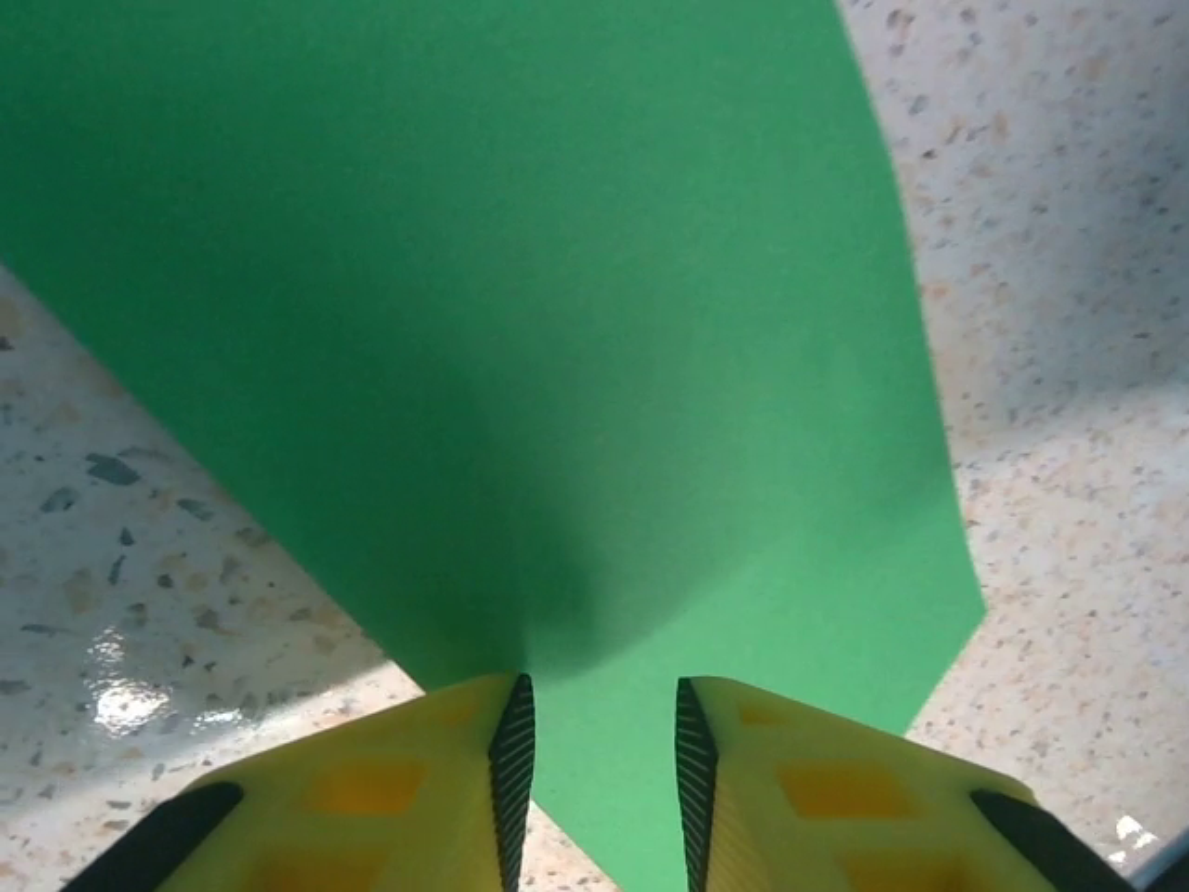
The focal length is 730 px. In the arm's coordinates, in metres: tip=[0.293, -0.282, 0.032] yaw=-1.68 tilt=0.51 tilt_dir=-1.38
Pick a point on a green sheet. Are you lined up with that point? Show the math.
Green sheet: pixel (522, 298)
Going straight down, the gripper lands at: (544, 635)
Gap right in the picture ≈ -0.002 m
Gap up in the picture ≈ 0.051 m
Picture right, in the arm's axes = (cos(yaw), sin(yaw)) = (cos(-1.68), sin(-1.68)) = (-0.109, -0.994)
Picture up, in the arm's axes = (-sin(yaw), cos(yaw)) = (0.994, -0.109)
Move = gap right × picture right + gap up × picture up = -0.002 × (-0.109, -0.994) + 0.051 × (0.994, -0.109) = (0.051, -0.004) m
New position = tip + move = (0.293, -0.282) + (0.051, -0.004) = (0.344, -0.286) m
Distance to move = √(0.051² + (-0.004)²) = 0.051 m
Lined up (within 0.02 m)? 0.051 ≥ 0.02, so no
